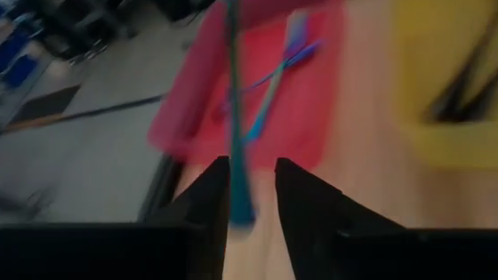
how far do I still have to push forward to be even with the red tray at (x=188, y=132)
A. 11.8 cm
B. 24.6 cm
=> B
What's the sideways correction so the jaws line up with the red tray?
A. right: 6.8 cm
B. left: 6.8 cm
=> B
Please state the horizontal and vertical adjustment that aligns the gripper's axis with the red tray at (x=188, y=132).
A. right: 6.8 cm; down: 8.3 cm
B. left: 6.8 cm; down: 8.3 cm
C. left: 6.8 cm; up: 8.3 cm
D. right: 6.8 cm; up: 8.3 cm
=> B
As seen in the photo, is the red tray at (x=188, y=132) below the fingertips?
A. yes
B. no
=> B
